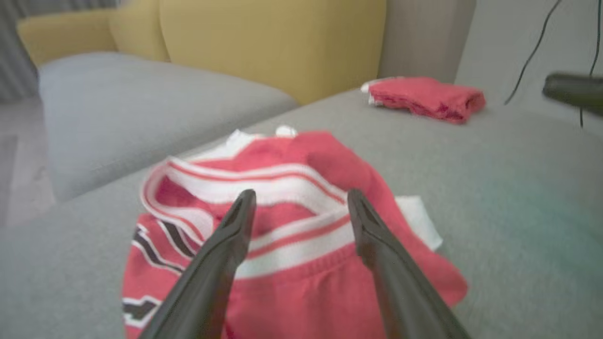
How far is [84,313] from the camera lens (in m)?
0.137

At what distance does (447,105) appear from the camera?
34.1cm

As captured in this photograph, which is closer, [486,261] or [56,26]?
[486,261]

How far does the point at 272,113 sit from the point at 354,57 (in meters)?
0.286

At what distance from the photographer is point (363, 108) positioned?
40.4 centimetres

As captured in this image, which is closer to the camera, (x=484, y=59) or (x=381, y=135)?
(x=381, y=135)

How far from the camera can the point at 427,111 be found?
356 mm

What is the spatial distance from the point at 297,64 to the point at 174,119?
369 mm

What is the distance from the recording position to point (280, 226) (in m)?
0.109

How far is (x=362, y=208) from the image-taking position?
92 millimetres

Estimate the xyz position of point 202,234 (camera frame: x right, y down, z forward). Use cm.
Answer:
(-6.1, 3.3, 14.1)

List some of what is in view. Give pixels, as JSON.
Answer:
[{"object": "garment", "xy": [302, 282]}]

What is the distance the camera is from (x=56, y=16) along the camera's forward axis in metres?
1.654

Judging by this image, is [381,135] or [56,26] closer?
[381,135]

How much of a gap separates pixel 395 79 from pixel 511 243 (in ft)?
1.119

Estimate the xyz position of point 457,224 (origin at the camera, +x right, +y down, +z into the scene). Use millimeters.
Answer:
(127, 37, 185)

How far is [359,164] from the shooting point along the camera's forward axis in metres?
0.140

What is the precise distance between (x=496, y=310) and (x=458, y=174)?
140 mm
